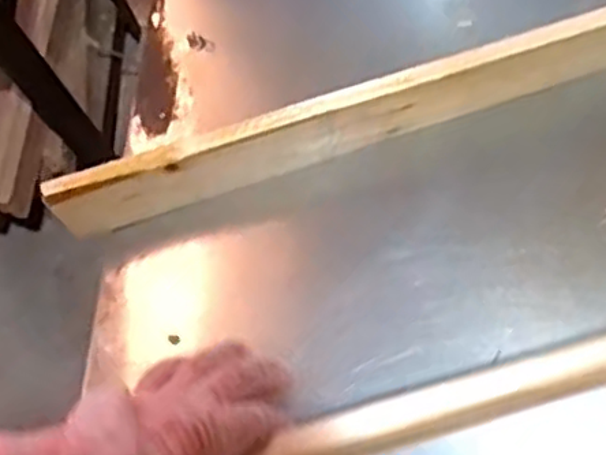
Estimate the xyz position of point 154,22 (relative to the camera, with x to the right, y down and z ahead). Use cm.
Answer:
(-11.6, -16.2, 63.7)

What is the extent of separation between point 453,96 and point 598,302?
175mm

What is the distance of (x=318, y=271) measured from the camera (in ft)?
1.797

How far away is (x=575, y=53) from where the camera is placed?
0.540 meters

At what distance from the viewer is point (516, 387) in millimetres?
399

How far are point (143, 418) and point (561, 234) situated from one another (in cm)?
31.1

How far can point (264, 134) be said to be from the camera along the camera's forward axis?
522mm

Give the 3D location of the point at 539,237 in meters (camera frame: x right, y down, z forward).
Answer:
(0.166, 0.006, 0.527)

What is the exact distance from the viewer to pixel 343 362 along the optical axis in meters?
0.522

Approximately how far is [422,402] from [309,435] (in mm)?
61

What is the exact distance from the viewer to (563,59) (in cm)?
54.3

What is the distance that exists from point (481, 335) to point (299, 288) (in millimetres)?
131

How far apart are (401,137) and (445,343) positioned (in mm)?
154

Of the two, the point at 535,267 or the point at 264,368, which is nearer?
the point at 264,368

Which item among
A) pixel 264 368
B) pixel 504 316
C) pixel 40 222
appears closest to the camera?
pixel 264 368

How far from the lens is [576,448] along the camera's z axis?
1.533 feet

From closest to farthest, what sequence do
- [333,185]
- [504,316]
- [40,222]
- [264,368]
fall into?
[264,368] → [504,316] → [333,185] → [40,222]

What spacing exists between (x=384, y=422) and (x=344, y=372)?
0.123 m

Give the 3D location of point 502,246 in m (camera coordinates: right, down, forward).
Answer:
(0.140, 0.013, 0.529)

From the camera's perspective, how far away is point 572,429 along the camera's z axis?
1.540 feet

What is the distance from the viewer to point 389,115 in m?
0.538

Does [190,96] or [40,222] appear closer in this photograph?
[190,96]

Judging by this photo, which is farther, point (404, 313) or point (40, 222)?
point (40, 222)
